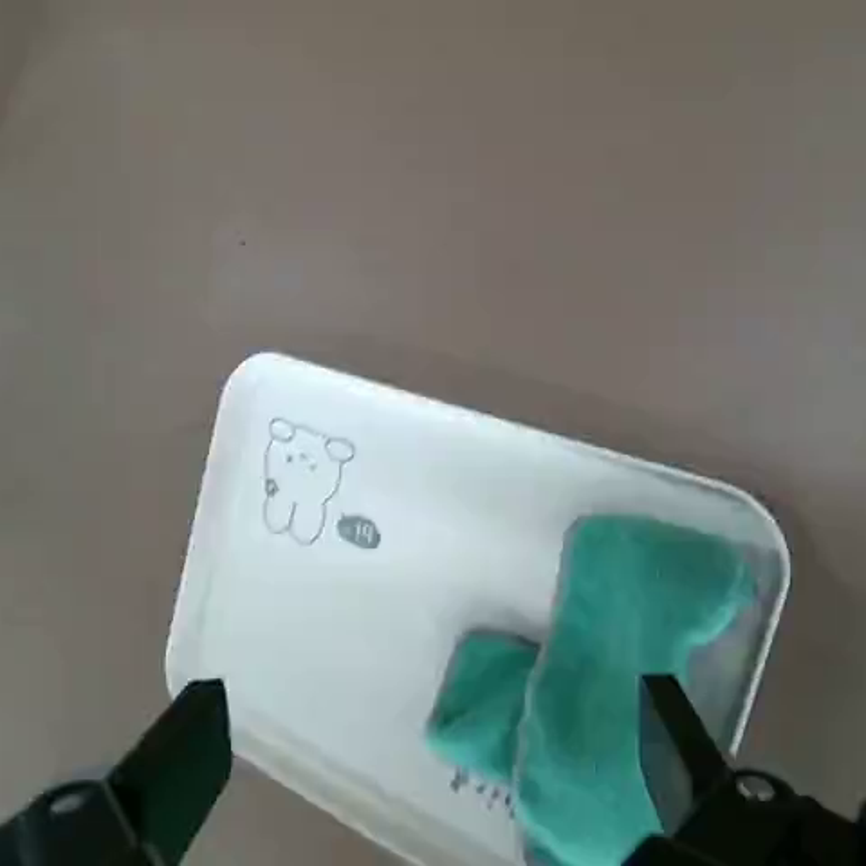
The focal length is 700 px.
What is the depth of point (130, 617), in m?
0.44
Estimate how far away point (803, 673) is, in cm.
27.9
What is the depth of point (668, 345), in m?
0.30
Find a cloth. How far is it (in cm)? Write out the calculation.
Location: (605, 668)
Endpoints: (523, 832), (644, 517)
Span in pixels = sqrt((644 - 523)**2 + (832 - 517)**2) = 337 px
Real span ~ 14.8 cm
Distance from the camera = focal length * real span / span in pixels = 700 * 14.8 / 337 = 30.7 cm
